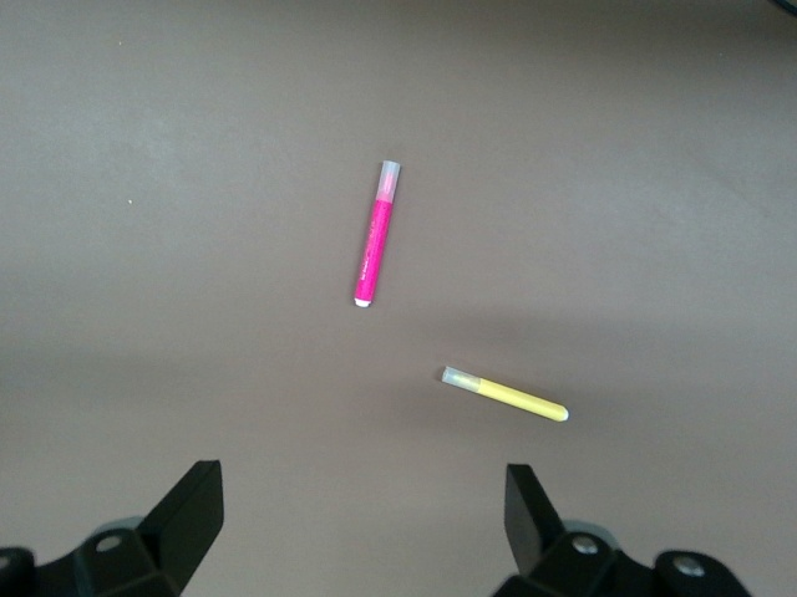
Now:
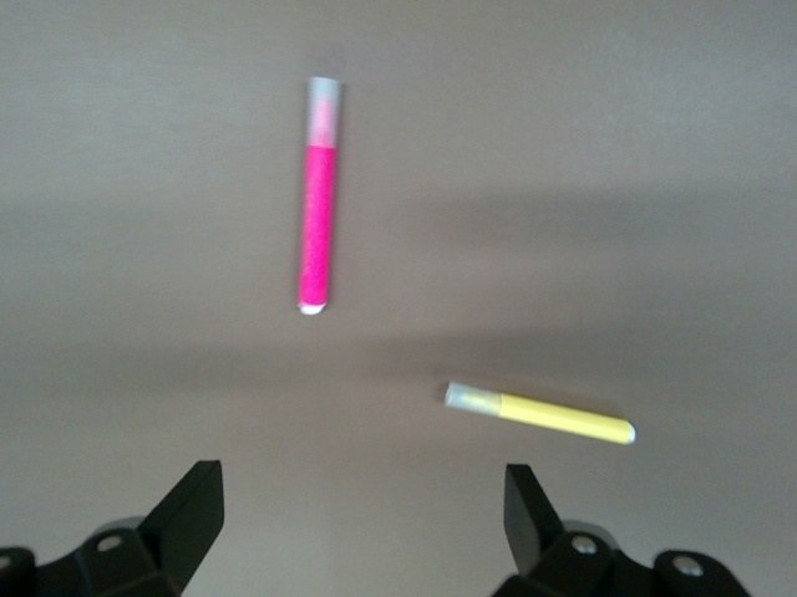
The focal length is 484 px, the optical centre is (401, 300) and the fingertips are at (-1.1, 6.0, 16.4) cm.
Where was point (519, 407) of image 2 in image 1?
[492, 387]
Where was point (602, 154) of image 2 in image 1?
[552, 226]
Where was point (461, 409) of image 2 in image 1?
[451, 385]
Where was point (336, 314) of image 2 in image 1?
[377, 309]
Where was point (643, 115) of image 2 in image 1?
[577, 205]
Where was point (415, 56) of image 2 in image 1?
[446, 156]
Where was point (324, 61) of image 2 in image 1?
[391, 152]
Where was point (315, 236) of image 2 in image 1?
[372, 255]
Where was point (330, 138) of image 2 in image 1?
[390, 197]
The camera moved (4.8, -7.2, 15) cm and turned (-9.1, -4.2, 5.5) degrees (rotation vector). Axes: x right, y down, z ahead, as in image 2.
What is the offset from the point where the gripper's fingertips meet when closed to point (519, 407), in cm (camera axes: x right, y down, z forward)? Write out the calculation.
Match in image 1: (492, 387)
Lens distortion: small
Without the rotation = (492, 387) rotated by (9.1, 4.2, -5.5) degrees = (532, 299)
Shift in y = 299 - 407 = -108 px
Pixels from centre = 299 - 300 = -1 px
Depth = (focal length * move down - pixels from centre * move ahead) / shift = (484 * (-7.2) - (-1) * 15) / (-108) = (-3484.8 - (-15)) / (-108) = -3469.8 / (-108) = 32.1 cm
Right of the camera = (x - centre x) * depth / focal length = (519 - 401) * 32.1 / 484 = 7.8 cm
Down from the camera = (y - centre y) * depth / focal length = (407 - 300) * 32.1 / 484 = 7.1 cm
From the fingertips = (right, down, depth) - fingertips = (7.8, 7.1, 32.1) - (-1.1, 6.0, 16.4) = (8.9, 1.1, 15.7) cm
Would closing now pinch that exact spot? no
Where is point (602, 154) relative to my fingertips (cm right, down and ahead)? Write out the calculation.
Match in image 1: (552, 226)
Lens distortion: small
Without the rotation = (552, 226) rotated by (9.1, 4.2, -5.5) degrees = (587, 124)
Shift in y = 124 - 154 = -30 px
Pixels from centre = 124 - 300 = -176 px
Depth = (focal length * move down - pixels from centre * move ahead) / shift = (484 * (-7.2) - (-176) * 15) / (-30) = (-3484.8 - (-2640)) / (-30) = -844.8 / (-30) = 28.2 cm
Right of the camera = (x - centre x) * depth / focal length = (602 - 401) * 28.2 / 484 = 11.7 cm
Down from the camera = (y - centre y) * depth / focal length = (154 - 300) * 28.2 / 484 = -8.5 cm
From the fingertips = (right, down, depth) - fingertips = (11.7, -8.5, 28.2) - (-1.1, 6.0, 16.4) = (12.8, -14.5, 11.8) cm
Would closing now pinch that exact spot? no
